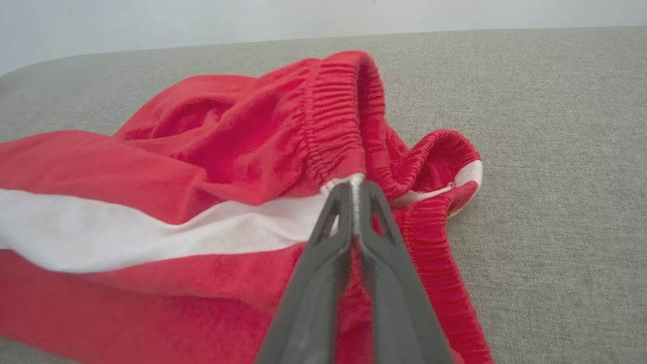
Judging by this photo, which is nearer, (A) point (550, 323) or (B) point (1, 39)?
(A) point (550, 323)

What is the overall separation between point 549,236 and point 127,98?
336 mm

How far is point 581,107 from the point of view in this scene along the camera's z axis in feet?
0.667

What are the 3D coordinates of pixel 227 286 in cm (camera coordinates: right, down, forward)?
(-3.3, 3.6, 12.4)

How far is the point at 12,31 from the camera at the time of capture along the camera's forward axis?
0.779 meters

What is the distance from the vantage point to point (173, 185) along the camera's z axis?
145 millimetres

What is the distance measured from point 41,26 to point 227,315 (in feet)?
2.903

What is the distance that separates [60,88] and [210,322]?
13.56 inches

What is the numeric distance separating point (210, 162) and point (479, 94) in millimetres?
186

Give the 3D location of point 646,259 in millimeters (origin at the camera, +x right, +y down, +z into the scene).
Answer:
(137, 33, 126)

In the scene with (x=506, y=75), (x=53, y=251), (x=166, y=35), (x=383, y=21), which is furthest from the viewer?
(x=166, y=35)

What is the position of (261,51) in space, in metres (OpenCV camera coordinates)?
(-0.064, -0.138, 0.375)

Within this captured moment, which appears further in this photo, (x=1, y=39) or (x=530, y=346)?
(x=1, y=39)

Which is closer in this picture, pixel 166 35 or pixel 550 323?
pixel 550 323

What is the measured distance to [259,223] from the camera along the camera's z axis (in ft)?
0.430

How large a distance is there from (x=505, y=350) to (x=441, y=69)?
0.738 ft

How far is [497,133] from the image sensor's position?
7.83 inches

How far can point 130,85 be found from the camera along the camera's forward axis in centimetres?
34.4

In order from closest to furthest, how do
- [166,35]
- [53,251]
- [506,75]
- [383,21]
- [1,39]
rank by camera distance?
[53,251] → [506,75] → [383,21] → [166,35] → [1,39]

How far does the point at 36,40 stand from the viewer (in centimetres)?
77.6

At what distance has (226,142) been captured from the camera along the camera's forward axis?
14.7cm

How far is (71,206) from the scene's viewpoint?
15.5 centimetres

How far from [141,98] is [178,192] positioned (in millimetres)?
209
